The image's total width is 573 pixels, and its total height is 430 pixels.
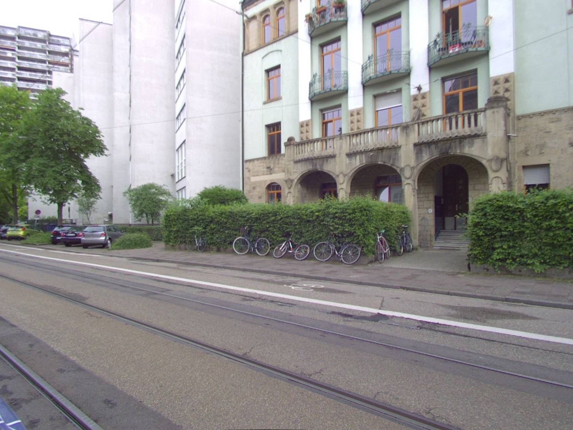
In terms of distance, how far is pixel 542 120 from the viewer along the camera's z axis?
45.4 ft

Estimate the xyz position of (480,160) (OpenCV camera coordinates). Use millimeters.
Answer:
(7680, -2097, 14631)

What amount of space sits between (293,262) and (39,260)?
11006 millimetres

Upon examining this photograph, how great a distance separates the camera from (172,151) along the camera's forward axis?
112ft

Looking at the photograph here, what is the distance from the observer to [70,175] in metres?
26.7

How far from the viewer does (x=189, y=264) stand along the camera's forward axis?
515 inches

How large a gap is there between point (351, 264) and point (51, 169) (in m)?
25.7

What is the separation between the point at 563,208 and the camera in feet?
28.1

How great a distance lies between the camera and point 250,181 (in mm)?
23139

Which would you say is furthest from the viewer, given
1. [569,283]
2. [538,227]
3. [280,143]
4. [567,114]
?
[280,143]

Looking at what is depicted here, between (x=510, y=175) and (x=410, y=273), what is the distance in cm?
698

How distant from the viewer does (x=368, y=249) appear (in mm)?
11596

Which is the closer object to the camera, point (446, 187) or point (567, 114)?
point (567, 114)

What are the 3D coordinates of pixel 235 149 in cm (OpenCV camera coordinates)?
(-422, -532, 2952)

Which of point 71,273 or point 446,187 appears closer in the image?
point 71,273

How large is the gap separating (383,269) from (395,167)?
5.98m

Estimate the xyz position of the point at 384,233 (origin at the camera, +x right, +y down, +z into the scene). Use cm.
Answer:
(328, 61, 1223)

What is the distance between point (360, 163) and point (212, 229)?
730 centimetres

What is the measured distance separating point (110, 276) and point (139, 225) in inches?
962

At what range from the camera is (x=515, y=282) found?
27.3 feet

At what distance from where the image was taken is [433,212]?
1571 centimetres

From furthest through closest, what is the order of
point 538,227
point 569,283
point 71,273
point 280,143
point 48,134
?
1. point 48,134
2. point 280,143
3. point 71,273
4. point 538,227
5. point 569,283

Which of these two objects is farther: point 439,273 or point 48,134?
point 48,134
